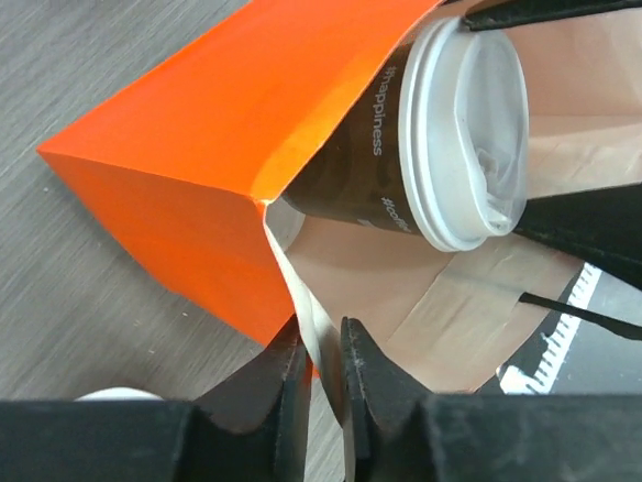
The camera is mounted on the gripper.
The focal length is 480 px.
Prompt: What side-to-side motion aligns the claw with the white sip lid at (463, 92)? [cm] Tell me briefly.
Response: Roughly 4.6 cm to the right.

Prompt: Does the TCP fall short of the white sip lid after 3.8 cm along its heading? Write 1 for yes and 0 for no.
Response: 1

